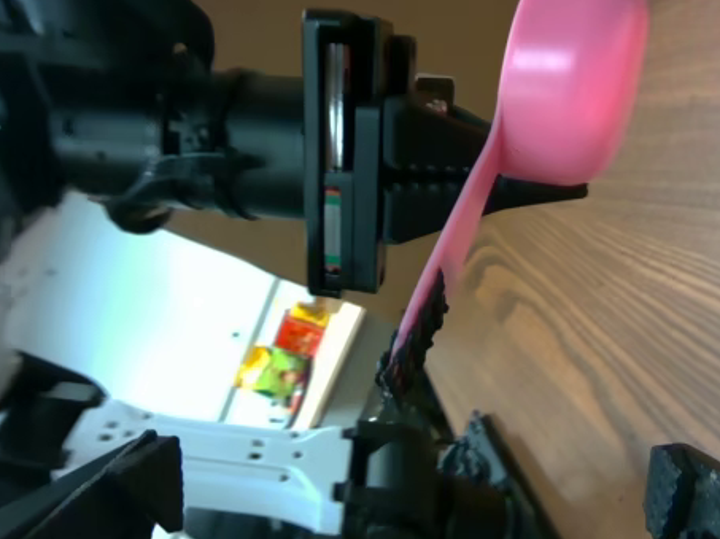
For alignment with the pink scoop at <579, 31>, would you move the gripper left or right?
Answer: right
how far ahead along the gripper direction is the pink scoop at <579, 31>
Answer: 0.093 meters
